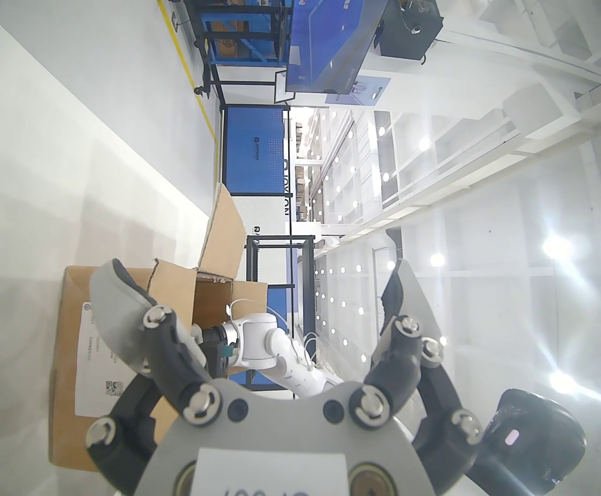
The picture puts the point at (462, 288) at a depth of 390 centimeters.
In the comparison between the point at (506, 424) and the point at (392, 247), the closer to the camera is the point at (506, 424).
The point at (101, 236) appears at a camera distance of 32 centimeters.
